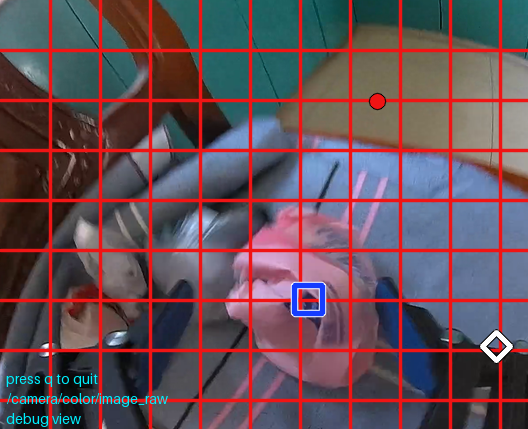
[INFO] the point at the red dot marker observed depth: 77.3 cm.
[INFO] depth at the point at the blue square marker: 9.1 cm.
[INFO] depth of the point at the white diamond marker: 8.3 cm.
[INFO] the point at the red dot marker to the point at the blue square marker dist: 86.3 cm.
